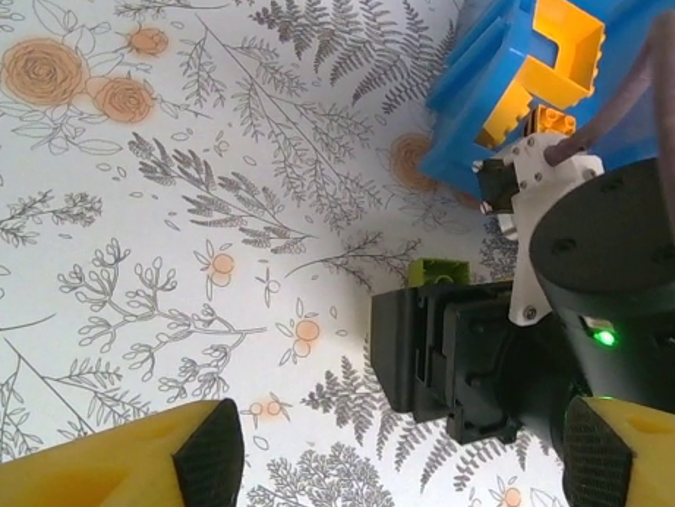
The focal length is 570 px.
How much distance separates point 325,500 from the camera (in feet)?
0.99

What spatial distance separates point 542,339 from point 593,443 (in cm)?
14.4

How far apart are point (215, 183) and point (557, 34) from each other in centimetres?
28.5

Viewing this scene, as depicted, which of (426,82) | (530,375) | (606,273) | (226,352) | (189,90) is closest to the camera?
(606,273)

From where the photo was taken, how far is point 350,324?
32.6 cm

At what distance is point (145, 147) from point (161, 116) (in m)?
0.02

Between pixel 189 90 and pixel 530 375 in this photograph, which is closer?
pixel 530 375

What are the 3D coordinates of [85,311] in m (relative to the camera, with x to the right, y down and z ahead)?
(-0.121, 0.027, 0.289)

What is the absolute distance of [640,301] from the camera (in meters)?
0.12

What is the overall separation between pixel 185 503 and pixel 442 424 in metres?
0.27

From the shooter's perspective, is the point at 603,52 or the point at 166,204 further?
the point at 603,52

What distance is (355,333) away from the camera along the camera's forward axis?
0.33m

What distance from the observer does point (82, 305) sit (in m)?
0.29

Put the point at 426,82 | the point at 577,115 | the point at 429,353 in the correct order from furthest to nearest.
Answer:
1. the point at 577,115
2. the point at 426,82
3. the point at 429,353

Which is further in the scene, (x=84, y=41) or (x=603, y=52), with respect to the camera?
(x=603, y=52)

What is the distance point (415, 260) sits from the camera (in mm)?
347

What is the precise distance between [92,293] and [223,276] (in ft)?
0.20

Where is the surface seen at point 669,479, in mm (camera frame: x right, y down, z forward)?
(37, 26, 62)

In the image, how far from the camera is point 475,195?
33.9cm

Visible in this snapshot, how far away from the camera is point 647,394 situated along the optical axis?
13.5cm

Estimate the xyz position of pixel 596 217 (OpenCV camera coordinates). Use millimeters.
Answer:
(68, -9, 144)

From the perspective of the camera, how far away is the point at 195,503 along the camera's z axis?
79 millimetres

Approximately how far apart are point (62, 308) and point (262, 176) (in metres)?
0.12
